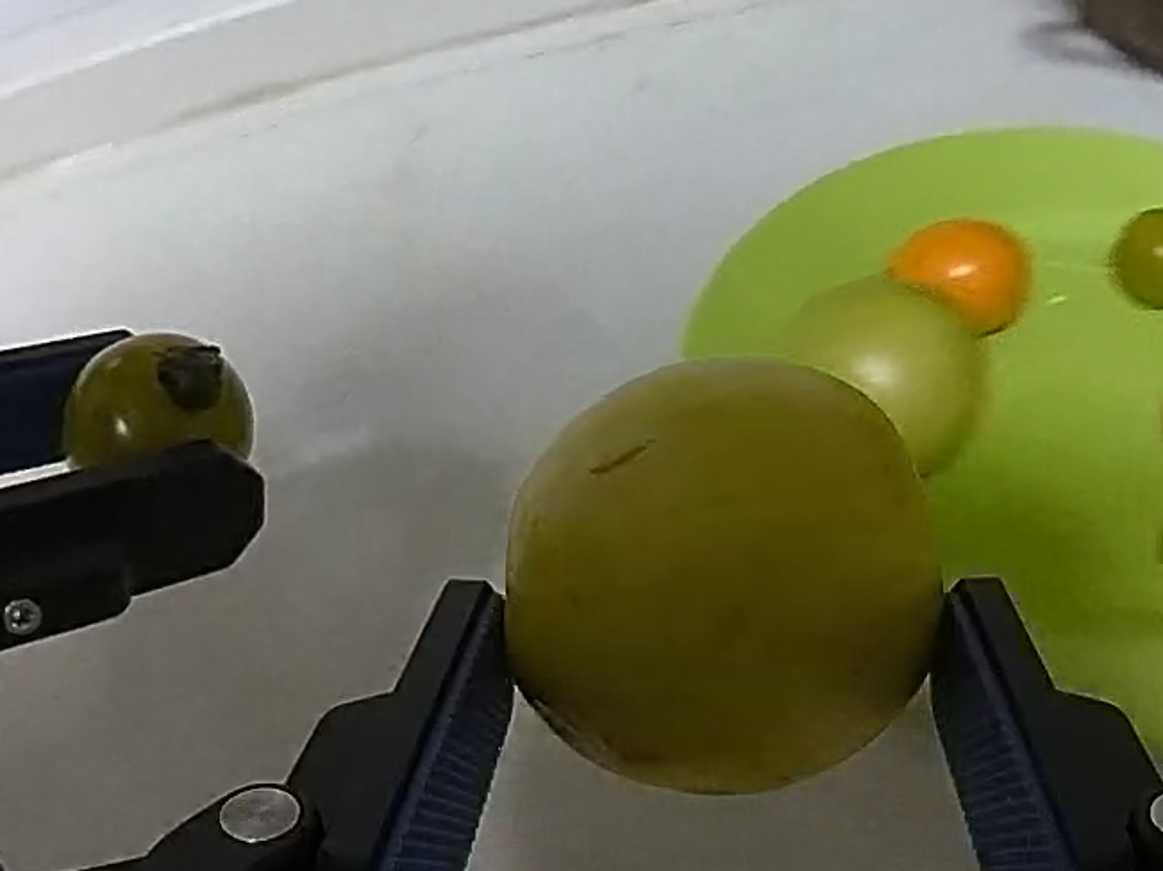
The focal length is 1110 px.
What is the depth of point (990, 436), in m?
0.285
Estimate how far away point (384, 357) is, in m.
0.332
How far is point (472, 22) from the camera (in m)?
0.477
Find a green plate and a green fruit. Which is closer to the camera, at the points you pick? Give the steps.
Green plate: pixel (1067, 484), depth: about 27.1 cm
Green fruit: pixel (720, 548), depth: about 10.0 cm
Depths: 10.0 < 27.1
Closer: green fruit
